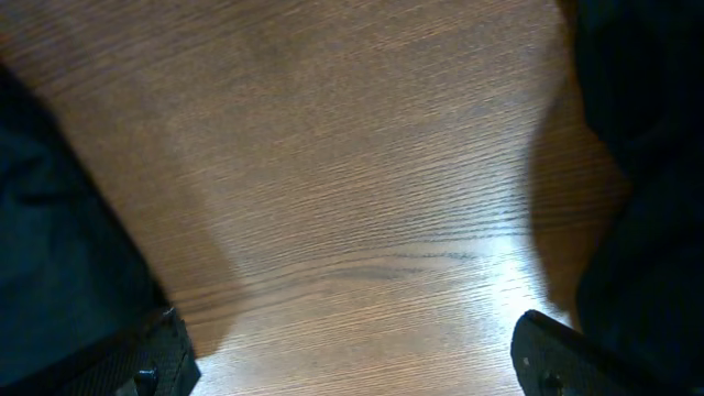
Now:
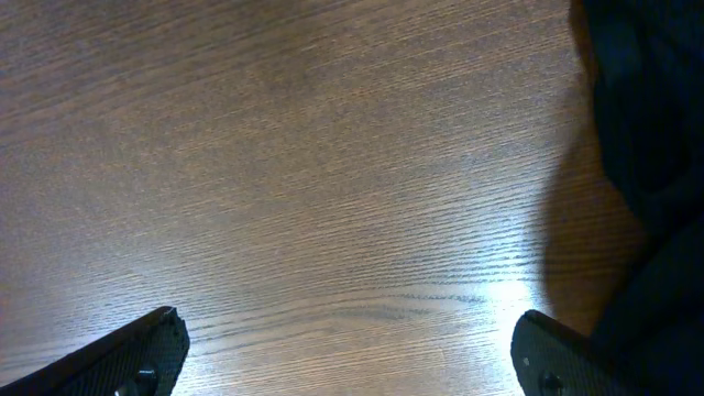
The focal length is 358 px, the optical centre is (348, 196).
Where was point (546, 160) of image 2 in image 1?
[529, 114]
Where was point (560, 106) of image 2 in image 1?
[542, 59]
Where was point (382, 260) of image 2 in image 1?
[374, 220]
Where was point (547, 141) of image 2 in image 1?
[530, 95]
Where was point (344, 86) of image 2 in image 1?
[329, 49]
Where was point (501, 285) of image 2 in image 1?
[490, 240]
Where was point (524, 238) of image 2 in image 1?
[511, 193]
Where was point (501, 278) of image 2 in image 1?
[490, 234]
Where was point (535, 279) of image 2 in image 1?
[523, 234]
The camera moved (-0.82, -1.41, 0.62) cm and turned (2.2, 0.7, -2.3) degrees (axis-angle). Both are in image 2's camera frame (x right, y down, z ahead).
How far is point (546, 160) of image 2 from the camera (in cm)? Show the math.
Match in image 1: (529, 114)
Lens distortion: small
With the camera's turn undone = (529, 114) rotated by (-2.2, -0.7, 2.3) degrees = (525, 136)
Parallax in y = 136 - 160 = -24 px
Pixels from centre = 136 - 196 = -60 px
Depth = (focal length * move down - pixels from centre * move ahead) / parallax = (358 * (-1.41) - (-60) * 0.62) / (-24) = (-504.78 - (-37.2)) / (-24) = -467.58 / (-24) = 19.5 cm
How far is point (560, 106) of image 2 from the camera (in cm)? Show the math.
Match in image 1: (542, 59)
Lens distortion: small
With the camera's turn undone = (542, 59) rotated by (-2.2, -0.7, 2.3) degrees = (539, 83)
Parallax in y = 83 - 106 = -23 px
Pixels from centre = 83 - 196 = -113 px
Depth = (focal length * move down - pixels from centre * move ahead) / parallax = (358 * (-1.41) - (-113) * 0.62) / (-23) = (-504.78 - (-70.06)) / (-23) = -434.72 / (-23) = 18.9 cm
